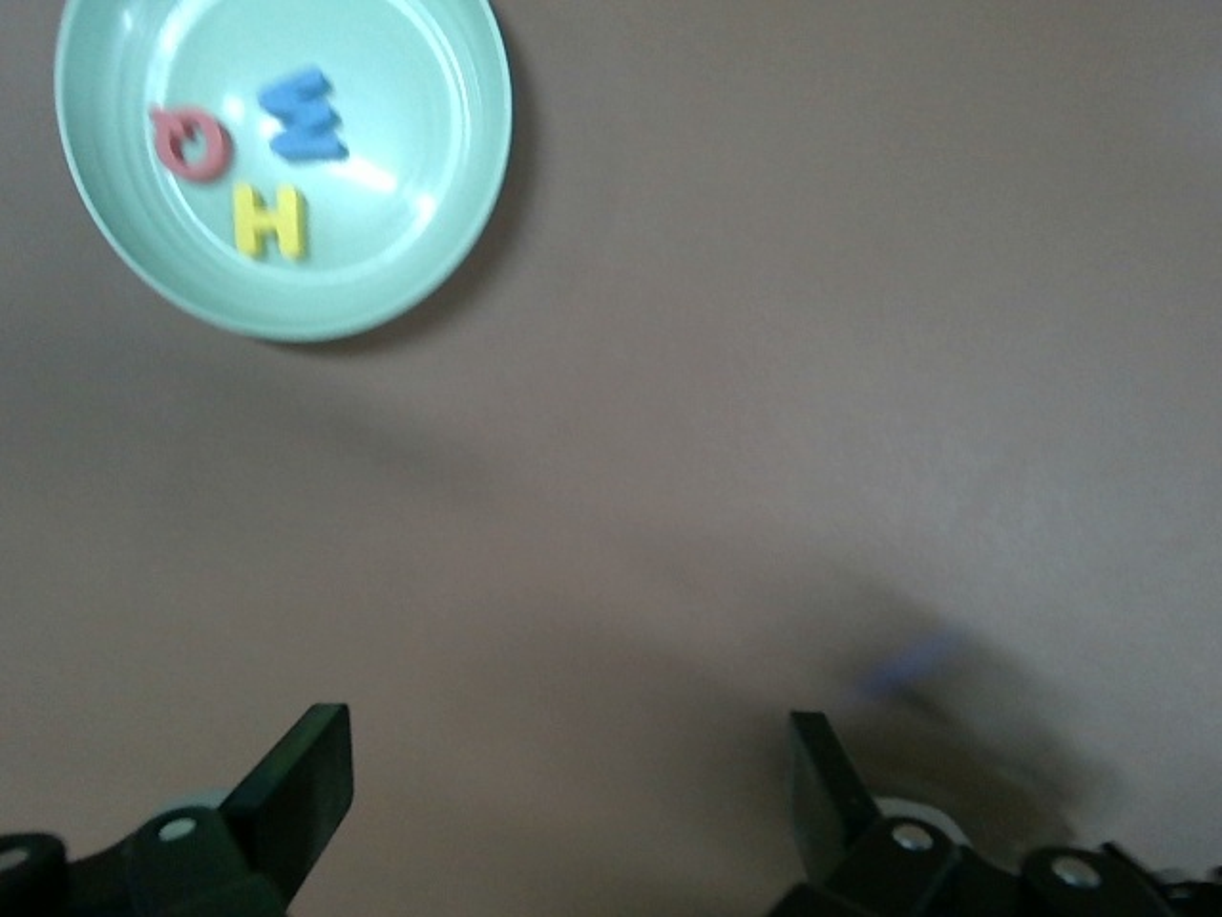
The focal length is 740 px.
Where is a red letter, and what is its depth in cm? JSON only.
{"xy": [180, 125], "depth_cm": 33.6}
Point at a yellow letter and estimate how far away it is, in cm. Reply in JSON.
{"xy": [256, 220], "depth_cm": 34.0}
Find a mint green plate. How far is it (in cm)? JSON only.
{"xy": [417, 67], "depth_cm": 33.7}
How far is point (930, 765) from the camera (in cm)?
39.1
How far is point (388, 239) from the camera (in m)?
0.345
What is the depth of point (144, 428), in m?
0.362
